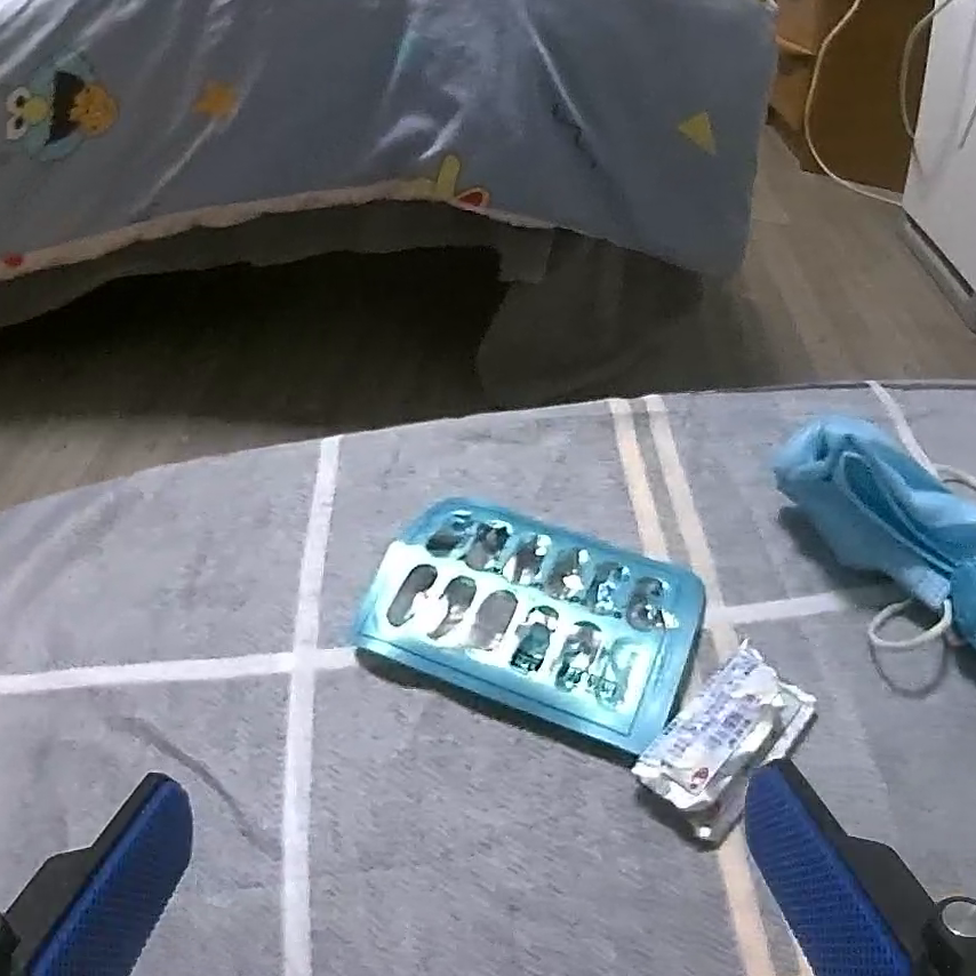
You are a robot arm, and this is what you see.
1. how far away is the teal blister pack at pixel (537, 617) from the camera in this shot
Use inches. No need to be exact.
8 inches
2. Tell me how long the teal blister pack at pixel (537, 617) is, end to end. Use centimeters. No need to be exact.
10 centimeters
